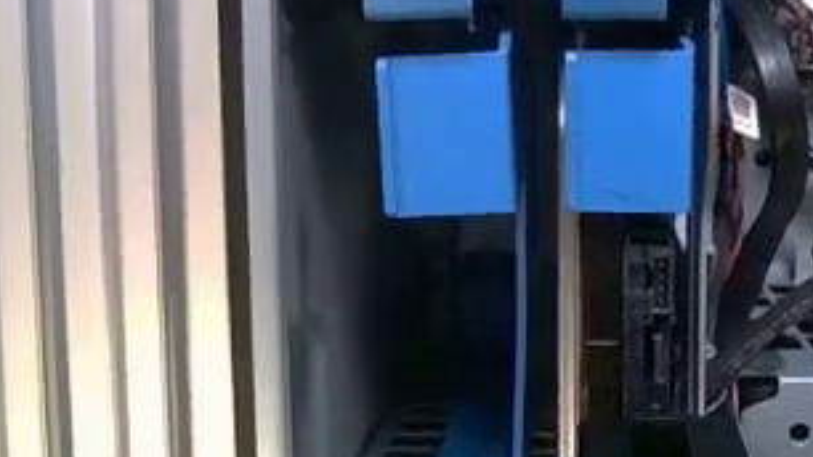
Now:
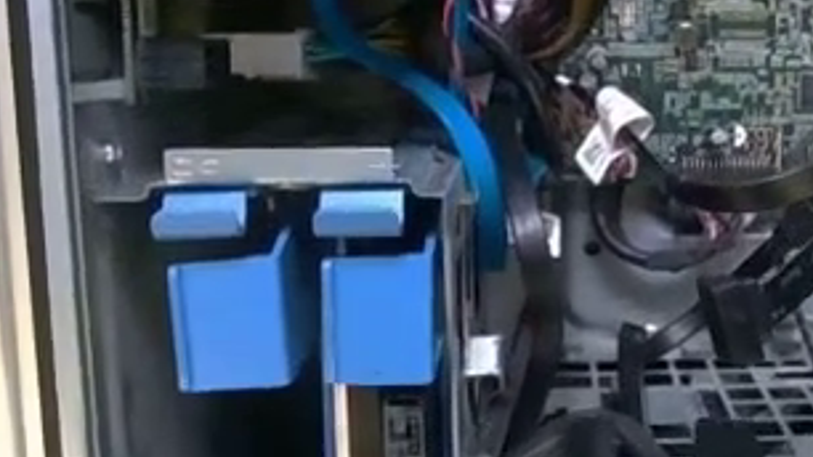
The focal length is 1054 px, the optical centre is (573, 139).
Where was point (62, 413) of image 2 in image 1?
[252, 225]
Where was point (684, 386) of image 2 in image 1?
out of view
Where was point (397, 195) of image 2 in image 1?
out of view
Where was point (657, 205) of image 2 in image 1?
out of view
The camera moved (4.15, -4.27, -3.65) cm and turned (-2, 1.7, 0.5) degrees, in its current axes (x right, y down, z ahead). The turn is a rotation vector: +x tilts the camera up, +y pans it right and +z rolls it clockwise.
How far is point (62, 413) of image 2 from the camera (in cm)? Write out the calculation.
Match in image 1: (252, 225)
Lens distortion: small
Corrected for the turn = (252, 225) rotated by (2, -1.7, -0.5) degrees = (219, 192)
Shift in y = 192 - 413 = -221 px
Pixels from centre = 192 - 139 = 53 px
Depth = (focal length * move down - pixels from centre * move ahead) / shift = (1054 * (-4.27) - 53 * (-3.65)) / (-221) = (-4500.58 - (-193.45)) / (-221) = -4307.13 / (-221) = 19.5 cm
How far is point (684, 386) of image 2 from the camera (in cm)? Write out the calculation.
Match in image 1: out of view, so can't triangulate
Depth by eye ~ 33.1 cm
